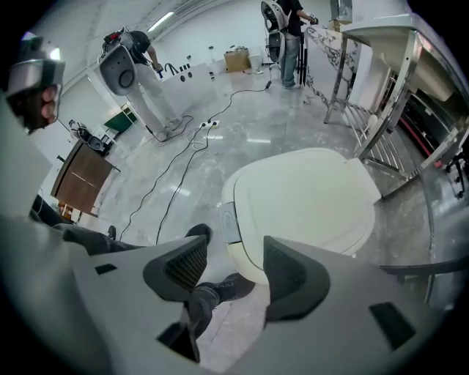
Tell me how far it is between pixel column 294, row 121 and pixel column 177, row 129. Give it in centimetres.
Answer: 131.0 cm
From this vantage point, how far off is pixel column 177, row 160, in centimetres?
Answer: 89.8 cm
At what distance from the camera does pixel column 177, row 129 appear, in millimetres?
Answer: 1201 mm
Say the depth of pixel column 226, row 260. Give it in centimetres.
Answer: 49.3 cm
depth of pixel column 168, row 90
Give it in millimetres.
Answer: 1129 mm
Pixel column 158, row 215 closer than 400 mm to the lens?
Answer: No
